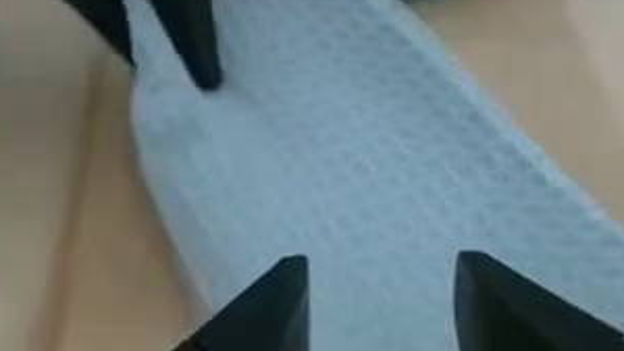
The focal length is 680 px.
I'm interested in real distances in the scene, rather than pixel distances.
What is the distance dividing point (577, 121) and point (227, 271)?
0.140 meters

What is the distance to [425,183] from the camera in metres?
0.214

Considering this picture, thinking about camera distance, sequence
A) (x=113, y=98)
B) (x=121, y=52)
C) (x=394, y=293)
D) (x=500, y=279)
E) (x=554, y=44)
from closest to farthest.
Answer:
(x=500, y=279) → (x=394, y=293) → (x=121, y=52) → (x=113, y=98) → (x=554, y=44)

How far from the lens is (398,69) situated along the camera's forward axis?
0.238m

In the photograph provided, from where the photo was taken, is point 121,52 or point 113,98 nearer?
point 121,52

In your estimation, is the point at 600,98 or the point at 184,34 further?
the point at 600,98

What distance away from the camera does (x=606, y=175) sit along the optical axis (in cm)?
23.0

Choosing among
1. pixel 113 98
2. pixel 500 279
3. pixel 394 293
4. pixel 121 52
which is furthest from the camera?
pixel 113 98

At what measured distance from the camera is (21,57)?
24.7 centimetres

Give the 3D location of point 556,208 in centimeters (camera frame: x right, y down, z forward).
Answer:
(7.5, 1.0, 20.6)

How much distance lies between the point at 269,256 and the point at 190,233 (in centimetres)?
2.4

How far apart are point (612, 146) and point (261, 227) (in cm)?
13.1

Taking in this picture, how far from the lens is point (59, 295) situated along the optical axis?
189 mm

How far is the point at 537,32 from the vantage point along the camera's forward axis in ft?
0.906

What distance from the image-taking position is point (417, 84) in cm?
23.5

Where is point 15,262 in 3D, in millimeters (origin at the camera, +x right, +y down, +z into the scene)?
(-86, 25, 195)

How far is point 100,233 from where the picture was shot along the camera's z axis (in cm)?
20.3

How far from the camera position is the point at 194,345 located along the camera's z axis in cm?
7.4

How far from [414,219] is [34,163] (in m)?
0.123

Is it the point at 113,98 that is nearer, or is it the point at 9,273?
the point at 9,273

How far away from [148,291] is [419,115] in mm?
105

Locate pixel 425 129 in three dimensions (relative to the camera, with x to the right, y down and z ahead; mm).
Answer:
(38, -15, 226)

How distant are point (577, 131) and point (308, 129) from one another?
0.099 m
